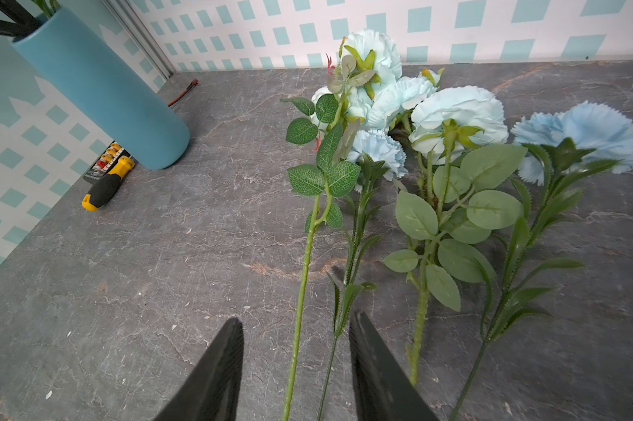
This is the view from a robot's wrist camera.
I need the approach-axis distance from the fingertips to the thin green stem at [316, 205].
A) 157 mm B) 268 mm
A) 157 mm
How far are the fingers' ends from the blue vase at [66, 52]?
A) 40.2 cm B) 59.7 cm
A) 40.2 cm
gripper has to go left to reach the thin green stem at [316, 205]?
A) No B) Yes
A) No
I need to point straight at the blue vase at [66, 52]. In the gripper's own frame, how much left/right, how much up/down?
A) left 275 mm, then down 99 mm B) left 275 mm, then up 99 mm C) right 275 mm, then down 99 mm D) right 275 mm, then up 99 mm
B) left 275 mm, then up 99 mm
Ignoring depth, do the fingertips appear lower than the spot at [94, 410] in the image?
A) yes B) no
B) no
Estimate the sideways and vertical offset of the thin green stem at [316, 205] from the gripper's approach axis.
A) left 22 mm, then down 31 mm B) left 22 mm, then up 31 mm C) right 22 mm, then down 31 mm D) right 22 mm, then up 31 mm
C) right 22 mm, then down 31 mm
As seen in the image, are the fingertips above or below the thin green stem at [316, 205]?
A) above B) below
B) below
